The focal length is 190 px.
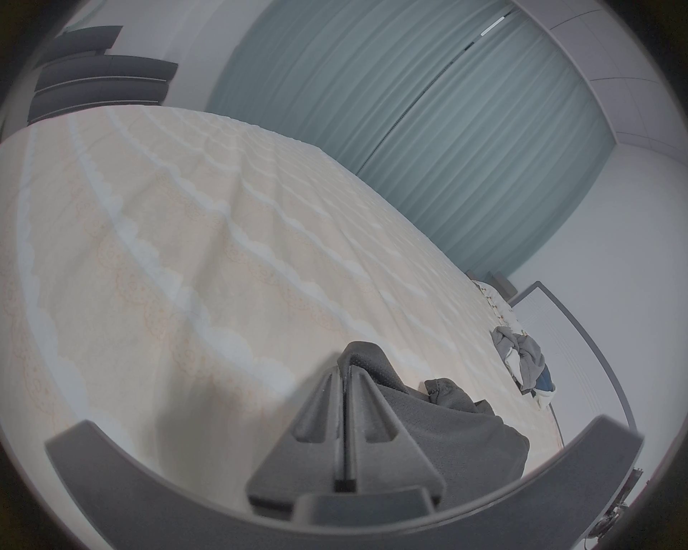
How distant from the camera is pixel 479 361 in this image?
0.293 metres

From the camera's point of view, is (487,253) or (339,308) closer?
(339,308)

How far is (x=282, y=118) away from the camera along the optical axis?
3.764 ft

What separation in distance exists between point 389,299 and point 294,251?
0.129 metres

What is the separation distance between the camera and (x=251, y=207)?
17.7 centimetres

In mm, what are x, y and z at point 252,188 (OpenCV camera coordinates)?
(-111, -107, 203)

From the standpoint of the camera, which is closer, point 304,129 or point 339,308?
point 339,308

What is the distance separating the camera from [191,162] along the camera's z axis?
162 mm

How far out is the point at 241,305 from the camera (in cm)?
10.6

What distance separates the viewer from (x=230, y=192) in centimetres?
16.8

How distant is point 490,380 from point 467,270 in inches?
61.60

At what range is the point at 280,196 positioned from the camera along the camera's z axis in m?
0.235

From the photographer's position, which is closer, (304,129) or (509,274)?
(304,129)

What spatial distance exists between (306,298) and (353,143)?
1.437 metres

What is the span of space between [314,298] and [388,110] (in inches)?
59.26

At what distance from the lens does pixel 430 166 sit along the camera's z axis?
1.170 m

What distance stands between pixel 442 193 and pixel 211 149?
1482mm

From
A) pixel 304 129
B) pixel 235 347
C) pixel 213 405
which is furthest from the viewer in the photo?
pixel 304 129

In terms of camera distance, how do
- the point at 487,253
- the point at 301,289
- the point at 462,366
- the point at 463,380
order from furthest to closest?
the point at 487,253 > the point at 462,366 > the point at 463,380 > the point at 301,289

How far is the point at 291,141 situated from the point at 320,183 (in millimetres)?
476

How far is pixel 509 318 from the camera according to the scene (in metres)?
0.869

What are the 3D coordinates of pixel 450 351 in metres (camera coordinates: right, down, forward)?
(0.157, 0.111, 0.237)

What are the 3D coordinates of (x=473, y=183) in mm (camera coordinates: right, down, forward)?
(1001, -700, 1155)
